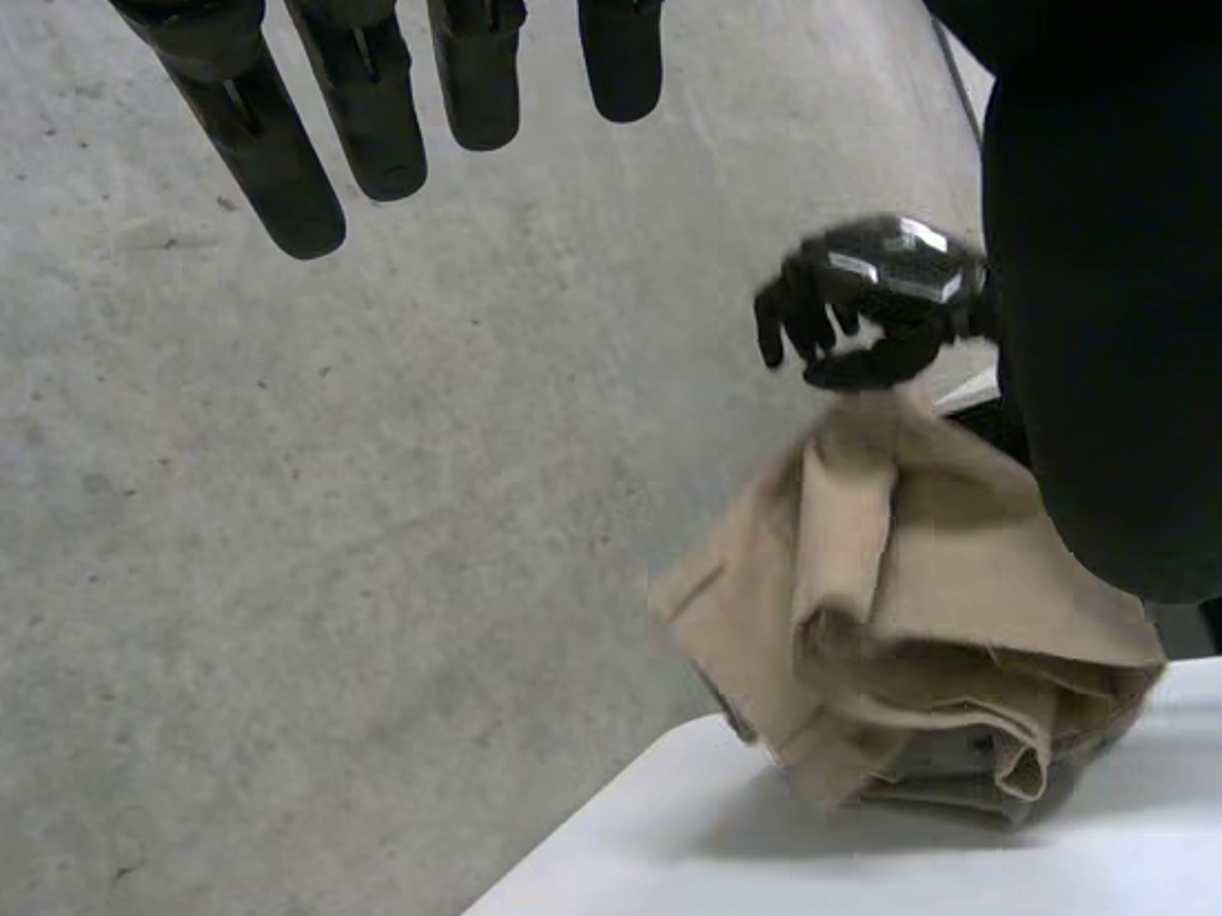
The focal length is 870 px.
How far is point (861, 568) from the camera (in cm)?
48.3
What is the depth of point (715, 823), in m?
0.661
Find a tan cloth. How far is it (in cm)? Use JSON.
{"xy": [914, 624], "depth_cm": 49.0}
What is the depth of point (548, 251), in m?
0.976
